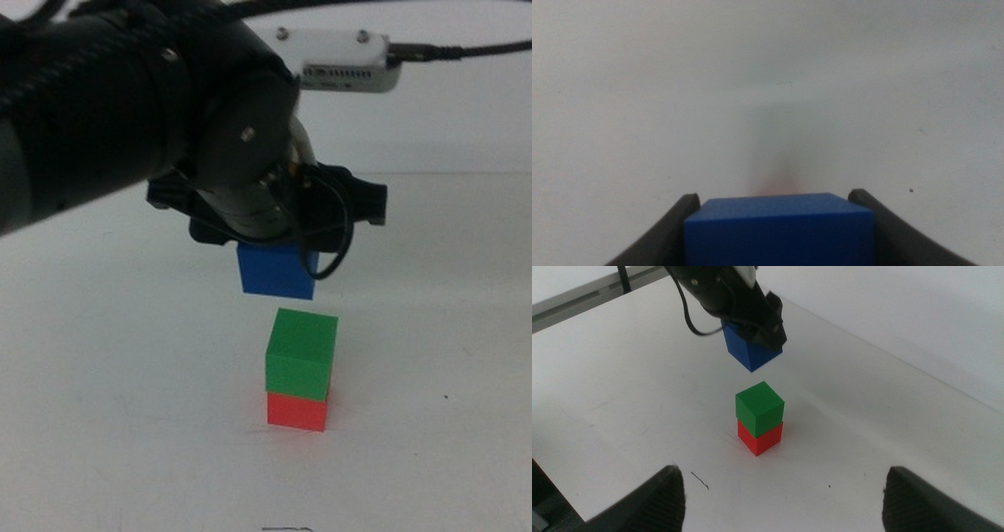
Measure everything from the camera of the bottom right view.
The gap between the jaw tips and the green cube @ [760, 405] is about 0.336m.
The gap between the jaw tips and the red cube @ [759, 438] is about 0.366m.
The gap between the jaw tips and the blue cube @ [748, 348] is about 0.258m.
